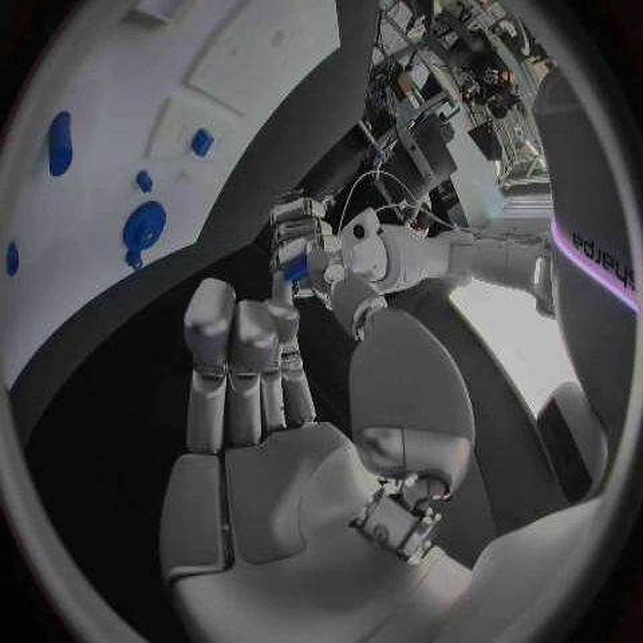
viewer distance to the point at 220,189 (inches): 10
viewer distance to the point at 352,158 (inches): 44
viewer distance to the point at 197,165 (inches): 7
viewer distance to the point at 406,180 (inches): 38
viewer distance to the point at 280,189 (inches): 21
